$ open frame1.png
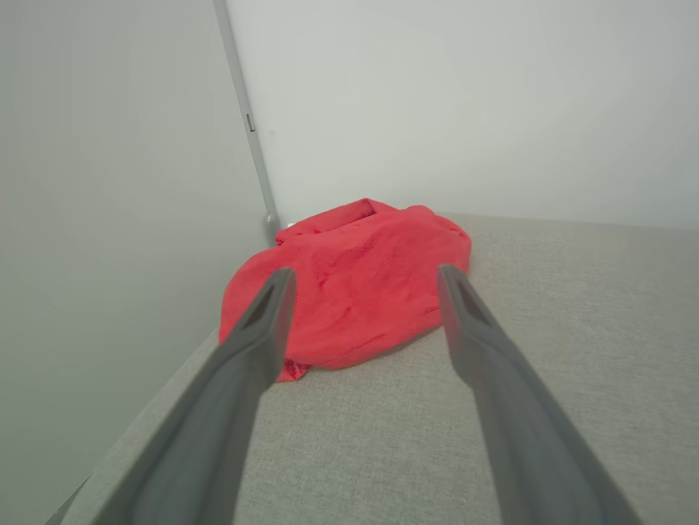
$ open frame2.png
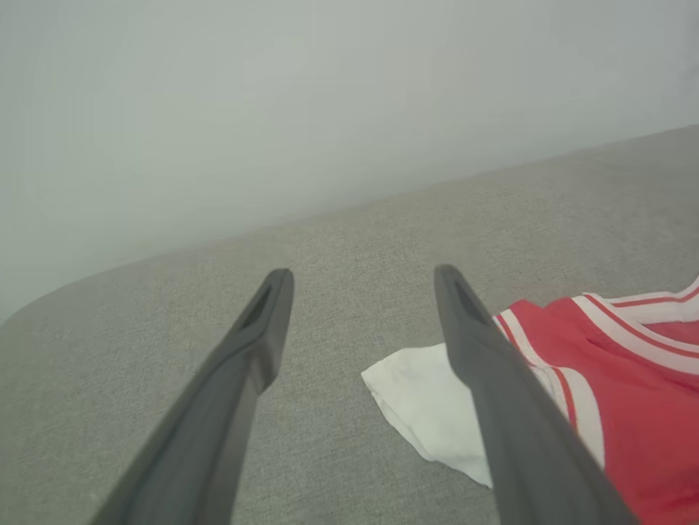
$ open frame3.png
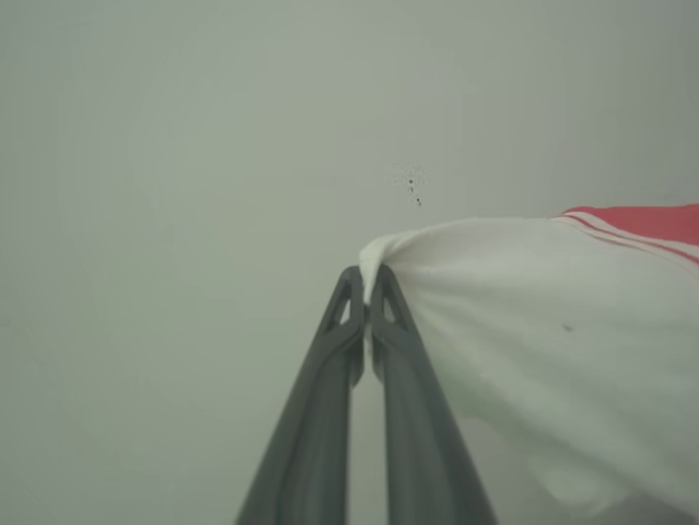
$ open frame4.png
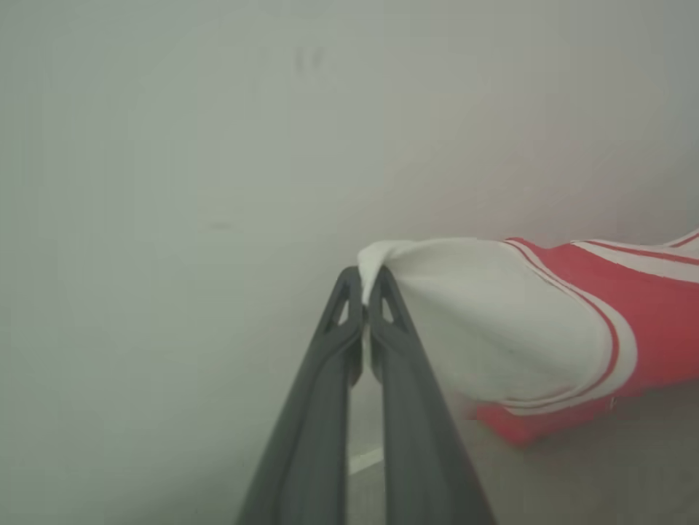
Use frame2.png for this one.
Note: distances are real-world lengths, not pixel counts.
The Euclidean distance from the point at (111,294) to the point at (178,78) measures 278mm.
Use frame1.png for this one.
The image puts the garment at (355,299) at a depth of 319mm.
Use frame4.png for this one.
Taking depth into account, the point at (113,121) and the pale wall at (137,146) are 21mm apart.
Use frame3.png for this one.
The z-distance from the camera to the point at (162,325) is 451mm.
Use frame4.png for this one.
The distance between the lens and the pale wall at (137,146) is 255mm.
